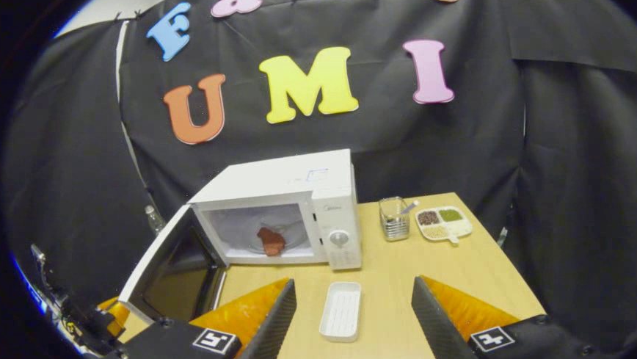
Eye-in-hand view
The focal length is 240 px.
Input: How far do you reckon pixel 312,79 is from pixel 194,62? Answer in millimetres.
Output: That's roughly 551 millimetres.
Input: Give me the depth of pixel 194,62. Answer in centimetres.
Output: The camera is 80.2 centimetres from pixel 194,62.
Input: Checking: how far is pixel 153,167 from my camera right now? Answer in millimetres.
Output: Around 990 millimetres.
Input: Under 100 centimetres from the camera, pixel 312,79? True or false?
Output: true
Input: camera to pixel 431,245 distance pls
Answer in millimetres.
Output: 580 millimetres.
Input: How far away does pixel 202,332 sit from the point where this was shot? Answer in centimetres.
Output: It's about 6.6 centimetres away.
